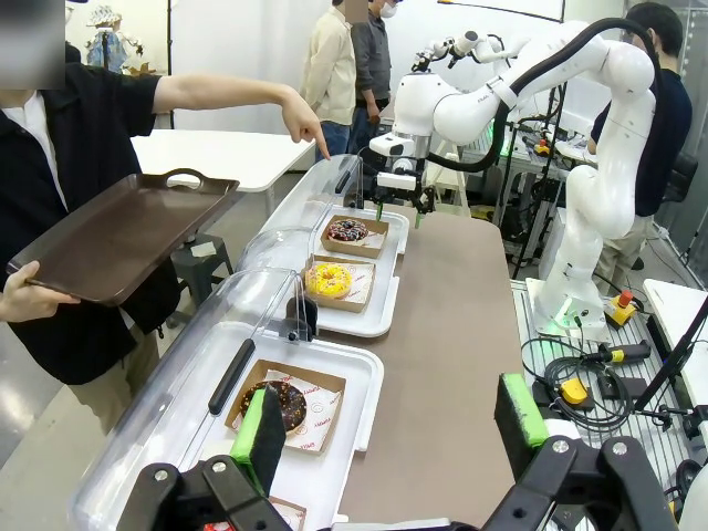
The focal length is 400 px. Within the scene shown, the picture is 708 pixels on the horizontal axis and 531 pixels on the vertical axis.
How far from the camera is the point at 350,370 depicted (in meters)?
0.62

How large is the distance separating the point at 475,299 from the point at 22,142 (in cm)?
85.9

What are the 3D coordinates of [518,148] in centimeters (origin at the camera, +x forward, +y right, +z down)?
(232.7, 105.5, -77.9)

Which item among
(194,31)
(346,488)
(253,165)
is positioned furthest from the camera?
(194,31)

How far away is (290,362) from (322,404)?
91 millimetres

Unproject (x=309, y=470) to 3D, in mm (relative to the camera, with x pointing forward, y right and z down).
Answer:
(483, -57, 263)

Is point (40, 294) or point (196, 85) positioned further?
point (196, 85)

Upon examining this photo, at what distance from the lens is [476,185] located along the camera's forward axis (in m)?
2.90

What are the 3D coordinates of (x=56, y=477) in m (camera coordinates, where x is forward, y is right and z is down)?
(1.151, -1.203, 0.839)

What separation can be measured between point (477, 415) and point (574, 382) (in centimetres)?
35.1

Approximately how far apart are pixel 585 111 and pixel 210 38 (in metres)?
2.71

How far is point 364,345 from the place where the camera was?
68.6 centimetres

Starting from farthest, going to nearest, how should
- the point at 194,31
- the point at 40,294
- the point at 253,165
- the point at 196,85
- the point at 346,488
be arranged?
the point at 194,31 > the point at 253,165 > the point at 196,85 > the point at 346,488 > the point at 40,294

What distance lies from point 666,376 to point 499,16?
2825 mm

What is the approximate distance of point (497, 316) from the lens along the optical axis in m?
0.77

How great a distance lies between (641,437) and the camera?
66.9cm

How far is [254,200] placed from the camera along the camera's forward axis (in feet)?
9.78

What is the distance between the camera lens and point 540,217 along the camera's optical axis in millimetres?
2458

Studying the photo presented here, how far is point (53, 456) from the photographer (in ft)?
4.01

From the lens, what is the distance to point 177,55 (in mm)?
2573

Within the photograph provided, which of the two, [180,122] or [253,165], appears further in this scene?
[180,122]

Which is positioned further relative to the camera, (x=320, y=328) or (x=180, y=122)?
(x=180, y=122)

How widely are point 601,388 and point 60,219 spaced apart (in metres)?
1.12
